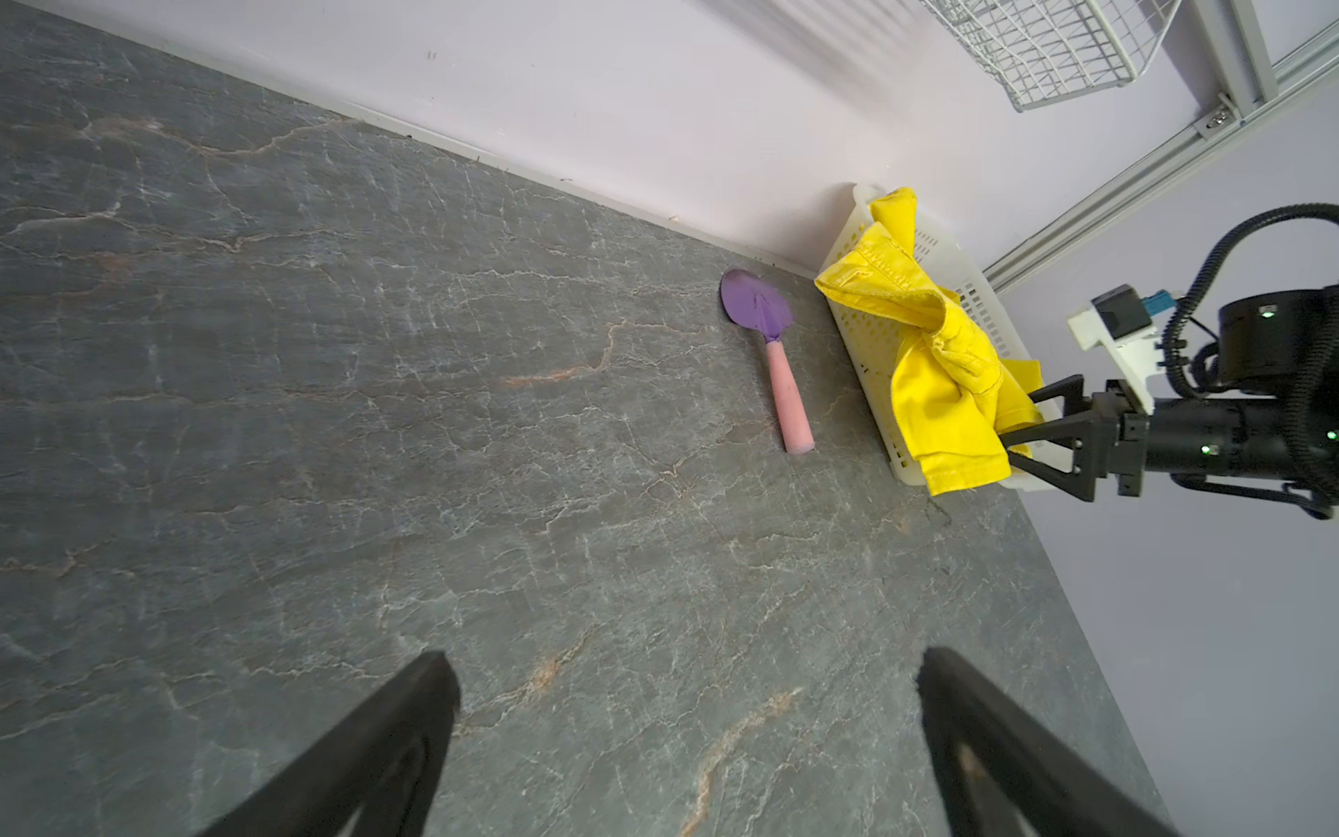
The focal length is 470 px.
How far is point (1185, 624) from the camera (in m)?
0.540
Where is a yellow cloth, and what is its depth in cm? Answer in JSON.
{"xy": [959, 396], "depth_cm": 39.1}
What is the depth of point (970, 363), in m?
0.375
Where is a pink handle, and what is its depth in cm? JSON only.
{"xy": [797, 437], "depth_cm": 42.1}
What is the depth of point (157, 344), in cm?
22.4
